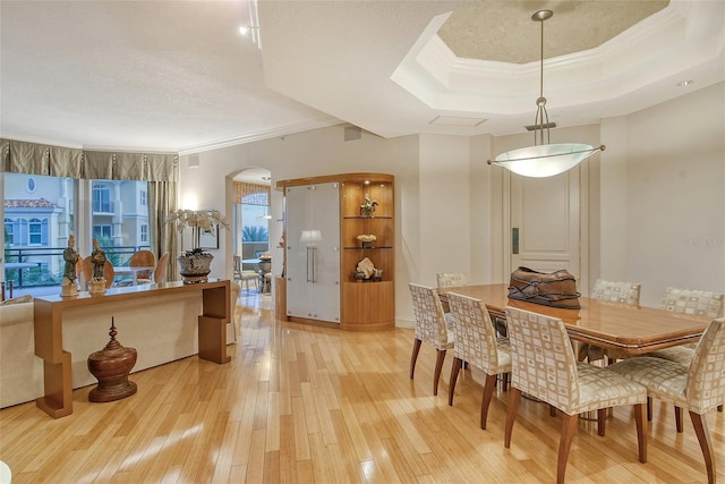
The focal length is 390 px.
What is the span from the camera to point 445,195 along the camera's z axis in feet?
17.2

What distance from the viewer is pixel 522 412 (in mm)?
2791

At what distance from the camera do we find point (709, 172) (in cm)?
372

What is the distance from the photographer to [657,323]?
2242 millimetres

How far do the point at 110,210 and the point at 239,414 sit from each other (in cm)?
644

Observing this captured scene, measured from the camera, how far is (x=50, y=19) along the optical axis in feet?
9.91

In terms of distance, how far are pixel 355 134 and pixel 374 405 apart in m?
3.85

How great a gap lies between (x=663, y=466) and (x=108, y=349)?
3756 millimetres

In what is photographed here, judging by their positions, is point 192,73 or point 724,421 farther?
point 192,73

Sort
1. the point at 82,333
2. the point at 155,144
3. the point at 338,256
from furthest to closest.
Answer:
1. the point at 155,144
2. the point at 338,256
3. the point at 82,333

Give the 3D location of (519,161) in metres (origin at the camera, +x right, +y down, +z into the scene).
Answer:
(1.27, -0.65, 3.12)

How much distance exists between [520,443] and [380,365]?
1.62m

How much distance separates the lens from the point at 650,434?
2461 mm

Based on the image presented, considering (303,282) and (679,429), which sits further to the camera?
(303,282)

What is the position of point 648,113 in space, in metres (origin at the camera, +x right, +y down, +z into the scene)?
(3.15, -1.41, 4.25)

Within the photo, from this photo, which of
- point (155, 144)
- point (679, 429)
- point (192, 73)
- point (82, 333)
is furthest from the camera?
point (155, 144)

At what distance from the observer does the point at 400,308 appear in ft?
17.5

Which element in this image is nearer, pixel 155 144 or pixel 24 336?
pixel 24 336

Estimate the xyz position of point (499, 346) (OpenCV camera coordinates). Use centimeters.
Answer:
(99, 76, 279)

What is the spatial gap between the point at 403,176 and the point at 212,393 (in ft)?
11.5

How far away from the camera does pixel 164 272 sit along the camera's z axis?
6426mm

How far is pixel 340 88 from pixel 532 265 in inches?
136

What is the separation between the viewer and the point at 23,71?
3.98m
